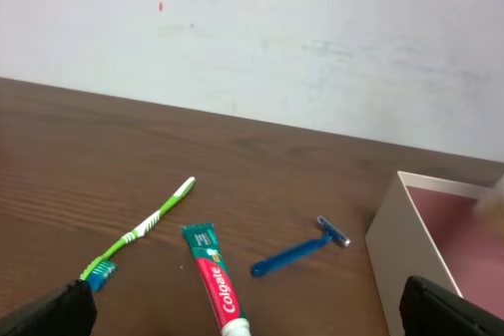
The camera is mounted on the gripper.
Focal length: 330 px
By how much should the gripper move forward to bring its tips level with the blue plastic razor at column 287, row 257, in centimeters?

18.5 cm

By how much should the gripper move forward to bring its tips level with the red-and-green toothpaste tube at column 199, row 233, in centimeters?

19.7 cm

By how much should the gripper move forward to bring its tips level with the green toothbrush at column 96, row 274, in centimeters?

13.8 cm

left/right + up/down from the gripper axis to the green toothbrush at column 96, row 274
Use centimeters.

left by 12.1 cm, down by 11.9 cm

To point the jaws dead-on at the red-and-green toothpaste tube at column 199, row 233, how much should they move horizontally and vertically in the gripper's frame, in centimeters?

left by 4.1 cm, down by 11.8 cm

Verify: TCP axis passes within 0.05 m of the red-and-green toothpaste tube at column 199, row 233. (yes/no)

no

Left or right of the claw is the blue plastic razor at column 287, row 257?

right

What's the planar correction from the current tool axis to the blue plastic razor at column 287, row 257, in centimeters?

right by 4.7 cm, down by 13.9 cm

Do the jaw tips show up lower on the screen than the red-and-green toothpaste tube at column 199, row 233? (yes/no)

yes

